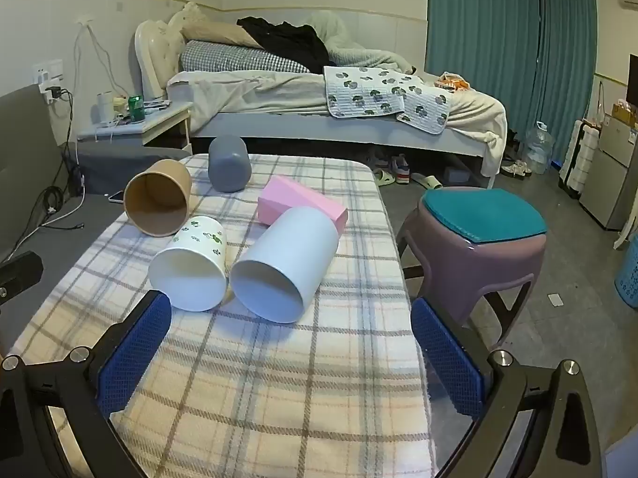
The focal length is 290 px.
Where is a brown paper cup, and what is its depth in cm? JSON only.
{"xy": [155, 199], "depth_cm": 40.3}
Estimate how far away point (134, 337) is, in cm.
7.3
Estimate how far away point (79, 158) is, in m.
0.81
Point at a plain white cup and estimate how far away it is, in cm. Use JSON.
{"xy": [306, 246], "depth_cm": 24.4}
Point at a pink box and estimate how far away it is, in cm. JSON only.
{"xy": [283, 193], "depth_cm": 33.6}
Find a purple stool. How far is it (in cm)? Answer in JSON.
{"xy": [478, 241], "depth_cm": 42.0}
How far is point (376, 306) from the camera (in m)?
0.26
